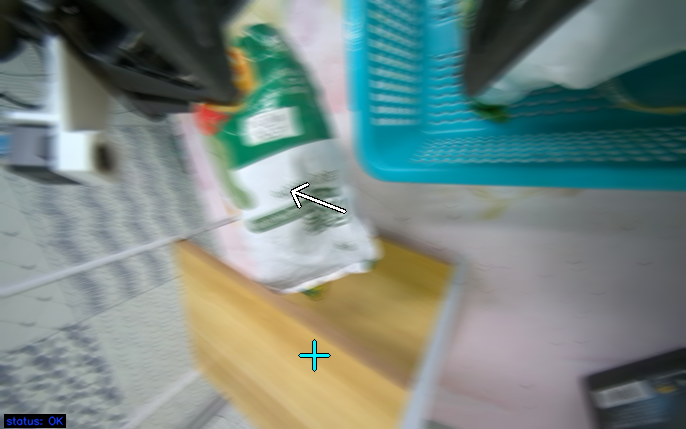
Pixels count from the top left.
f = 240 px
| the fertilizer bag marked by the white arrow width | 3.7 inches |
